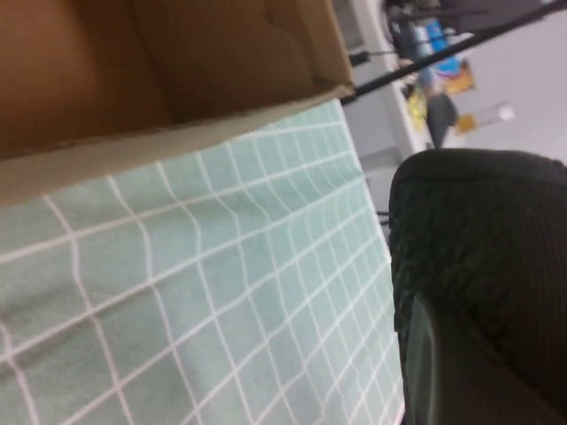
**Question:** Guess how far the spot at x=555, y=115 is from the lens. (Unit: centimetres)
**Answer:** 208.9 centimetres, roughly.

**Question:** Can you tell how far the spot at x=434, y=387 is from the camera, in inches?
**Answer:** Depth: 3.0 inches.

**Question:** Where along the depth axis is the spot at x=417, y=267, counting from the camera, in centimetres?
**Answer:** I'd estimate 12.4 centimetres.

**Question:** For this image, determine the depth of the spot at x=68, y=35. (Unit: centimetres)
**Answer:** It's about 29.5 centimetres away.

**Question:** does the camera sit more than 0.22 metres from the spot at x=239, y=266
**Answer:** Yep

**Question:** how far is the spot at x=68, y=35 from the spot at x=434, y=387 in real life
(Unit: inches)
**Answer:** ~11.3 inches

